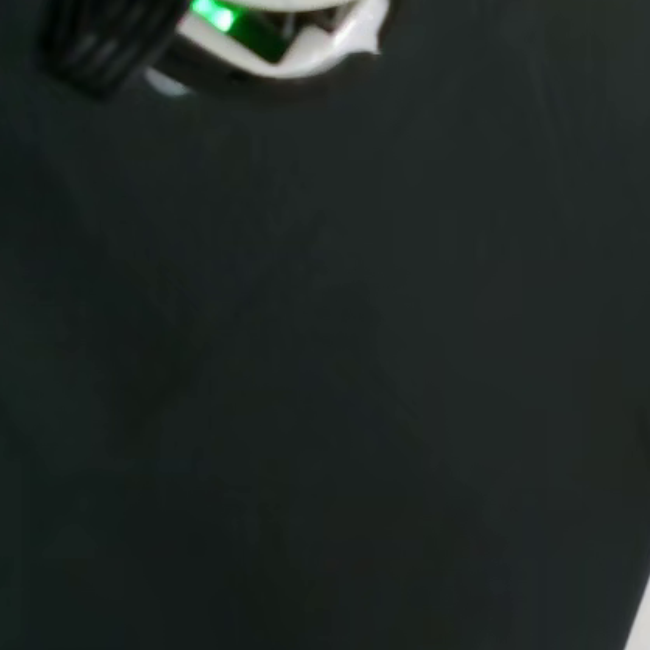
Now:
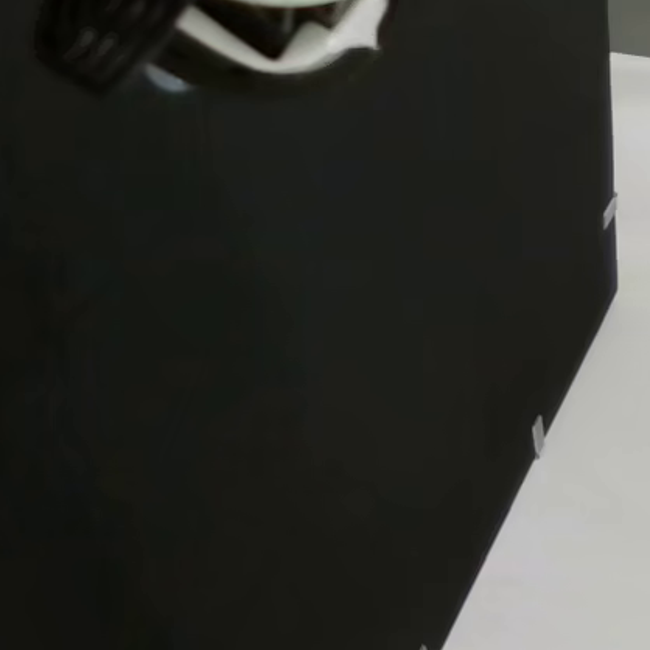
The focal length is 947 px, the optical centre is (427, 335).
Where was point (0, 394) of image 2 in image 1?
[145, 433]
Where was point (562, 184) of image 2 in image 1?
out of view
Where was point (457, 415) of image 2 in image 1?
[600, 421]
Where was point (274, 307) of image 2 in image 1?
[396, 326]
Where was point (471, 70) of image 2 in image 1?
[566, 69]
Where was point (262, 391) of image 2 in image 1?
[395, 411]
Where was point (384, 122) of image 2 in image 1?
[483, 131]
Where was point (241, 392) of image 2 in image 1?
[375, 414]
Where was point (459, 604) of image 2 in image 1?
[631, 617]
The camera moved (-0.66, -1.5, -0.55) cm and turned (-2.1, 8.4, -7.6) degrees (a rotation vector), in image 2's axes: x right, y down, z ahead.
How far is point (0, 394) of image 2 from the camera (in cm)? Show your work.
Same point in image 1: (145, 433)
Lens distortion: small
Corrected for the turn = (145, 433) rotated by (2.1, -8.4, 7.6) degrees = (-22, 353)
Shift in y = 353 − 394 = -41 px
Pixels from centre = 353 − 335 = 18 px
Depth = (focal length × move down − pixels from centre × move ahead) / shift = (947 × (-1.5) − 18 × (-0.55)) / (-41) = (-1420.5 − (-9.9)) / (-41) = -1410.6 / (-41) = 34.4 cm
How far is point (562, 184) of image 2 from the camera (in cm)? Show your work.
Same point in image 1: out of view, so can't triangulate
Depth ≈ 86.7 cm
